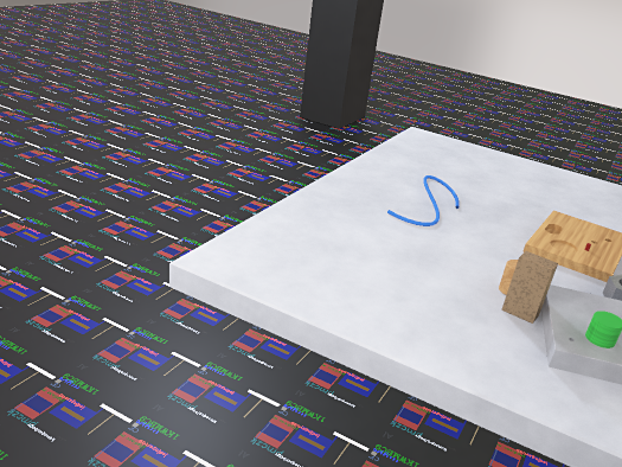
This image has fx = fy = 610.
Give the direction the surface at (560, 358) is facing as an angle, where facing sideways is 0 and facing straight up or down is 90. Approximately 1°
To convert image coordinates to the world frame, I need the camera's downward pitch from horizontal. Approximately 27°
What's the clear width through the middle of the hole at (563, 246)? Approximately 3.1 cm
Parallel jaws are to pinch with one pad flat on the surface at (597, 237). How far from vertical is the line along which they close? Approximately 1°
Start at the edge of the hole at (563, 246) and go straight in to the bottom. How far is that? Approximately 0.3 cm
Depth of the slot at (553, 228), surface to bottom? Approximately 0.7 cm
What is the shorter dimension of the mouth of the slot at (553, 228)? Approximately 1.7 cm
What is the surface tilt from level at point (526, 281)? Approximately 90°
